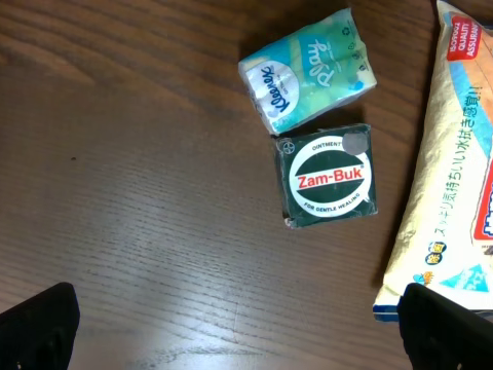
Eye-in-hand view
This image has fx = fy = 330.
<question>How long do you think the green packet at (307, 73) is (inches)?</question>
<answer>3.0</answer>
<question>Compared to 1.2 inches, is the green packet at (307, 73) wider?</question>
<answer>yes</answer>
